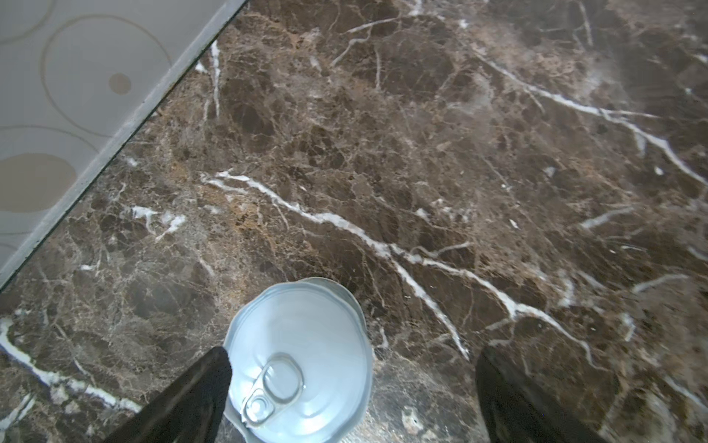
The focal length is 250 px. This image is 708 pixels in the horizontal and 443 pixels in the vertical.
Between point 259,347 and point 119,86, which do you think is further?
point 119,86

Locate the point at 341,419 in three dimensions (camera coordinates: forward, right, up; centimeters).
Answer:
(11.5, -0.4, -8.6)

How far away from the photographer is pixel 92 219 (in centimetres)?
19.7

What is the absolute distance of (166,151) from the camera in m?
0.205

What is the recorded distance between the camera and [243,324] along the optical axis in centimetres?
12.2

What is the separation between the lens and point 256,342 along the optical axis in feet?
0.396

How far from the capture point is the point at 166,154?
204mm

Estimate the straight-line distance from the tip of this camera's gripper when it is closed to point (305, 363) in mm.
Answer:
35

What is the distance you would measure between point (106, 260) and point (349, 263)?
189 mm

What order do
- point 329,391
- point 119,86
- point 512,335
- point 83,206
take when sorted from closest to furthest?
1. point 329,391
2. point 512,335
3. point 83,206
4. point 119,86

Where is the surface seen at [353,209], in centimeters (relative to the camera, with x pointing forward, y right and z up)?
(19.3, 0.2, 0.9)

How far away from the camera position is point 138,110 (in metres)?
0.258

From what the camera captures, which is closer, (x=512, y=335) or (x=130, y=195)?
(x=512, y=335)

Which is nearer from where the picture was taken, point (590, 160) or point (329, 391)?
point (329, 391)

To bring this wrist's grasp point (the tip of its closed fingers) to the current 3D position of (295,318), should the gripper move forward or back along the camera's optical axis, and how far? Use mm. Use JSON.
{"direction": "forward", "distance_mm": 28}

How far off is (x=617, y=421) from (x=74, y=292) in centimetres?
39.8

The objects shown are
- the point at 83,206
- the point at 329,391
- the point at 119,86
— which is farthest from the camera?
the point at 119,86

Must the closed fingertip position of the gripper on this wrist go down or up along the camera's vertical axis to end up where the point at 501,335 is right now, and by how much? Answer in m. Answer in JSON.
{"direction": "down", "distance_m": 0.025}

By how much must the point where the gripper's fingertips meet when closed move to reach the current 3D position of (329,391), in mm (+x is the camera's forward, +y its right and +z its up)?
(23, -10, -24)

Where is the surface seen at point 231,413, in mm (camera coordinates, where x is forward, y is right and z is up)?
(118, -57, -85)

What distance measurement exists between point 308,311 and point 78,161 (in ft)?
0.927

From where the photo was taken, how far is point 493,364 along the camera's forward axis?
3.26 inches

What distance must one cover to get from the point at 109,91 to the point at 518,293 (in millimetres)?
385

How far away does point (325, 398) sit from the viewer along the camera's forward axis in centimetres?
11.7

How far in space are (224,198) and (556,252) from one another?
0.844 feet

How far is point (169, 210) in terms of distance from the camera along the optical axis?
0.197 m

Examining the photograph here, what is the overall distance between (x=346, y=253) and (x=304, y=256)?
0.032 meters
